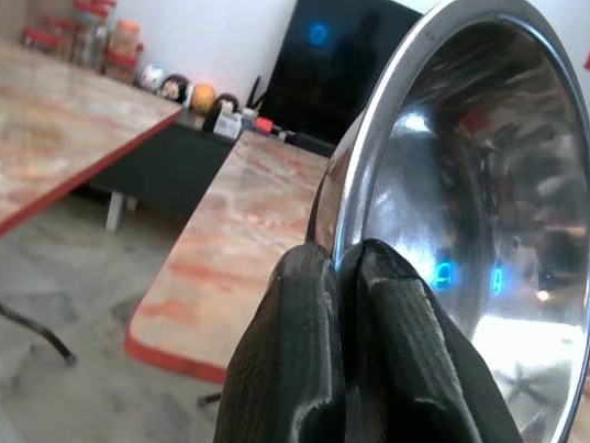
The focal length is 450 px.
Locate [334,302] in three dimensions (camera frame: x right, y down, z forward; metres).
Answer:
(0.006, 0.013, 0.071)

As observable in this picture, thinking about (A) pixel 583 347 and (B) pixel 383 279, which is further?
(A) pixel 583 347

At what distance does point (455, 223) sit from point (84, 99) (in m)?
0.85

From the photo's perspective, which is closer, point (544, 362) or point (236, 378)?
point (236, 378)

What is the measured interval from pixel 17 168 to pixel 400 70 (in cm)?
52.4

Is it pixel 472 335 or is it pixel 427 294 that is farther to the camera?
pixel 472 335

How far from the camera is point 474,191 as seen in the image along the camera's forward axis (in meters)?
0.19

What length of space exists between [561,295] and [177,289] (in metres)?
0.31

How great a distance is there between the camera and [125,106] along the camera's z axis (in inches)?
35.90

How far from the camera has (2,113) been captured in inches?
25.06

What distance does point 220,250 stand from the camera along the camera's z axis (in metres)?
0.50

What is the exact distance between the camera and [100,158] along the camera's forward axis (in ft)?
2.01

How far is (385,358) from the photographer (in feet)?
0.21

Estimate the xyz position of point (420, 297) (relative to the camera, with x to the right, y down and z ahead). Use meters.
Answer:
(0.020, 0.012, 0.072)

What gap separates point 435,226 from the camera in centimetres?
17.6

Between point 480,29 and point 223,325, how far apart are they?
0.32m

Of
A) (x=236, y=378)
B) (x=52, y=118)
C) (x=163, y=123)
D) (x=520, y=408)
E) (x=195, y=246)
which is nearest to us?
(x=236, y=378)

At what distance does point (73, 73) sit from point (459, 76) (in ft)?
3.44

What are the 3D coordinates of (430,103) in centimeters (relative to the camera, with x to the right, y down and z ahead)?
(4.8, -4.1, 15.7)

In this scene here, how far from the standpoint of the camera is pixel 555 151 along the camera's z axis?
0.18 meters

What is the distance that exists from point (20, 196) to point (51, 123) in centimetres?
26.7

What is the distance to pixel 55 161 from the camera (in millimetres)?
554

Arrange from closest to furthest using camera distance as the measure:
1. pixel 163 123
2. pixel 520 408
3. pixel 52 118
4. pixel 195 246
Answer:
pixel 520 408 → pixel 195 246 → pixel 52 118 → pixel 163 123
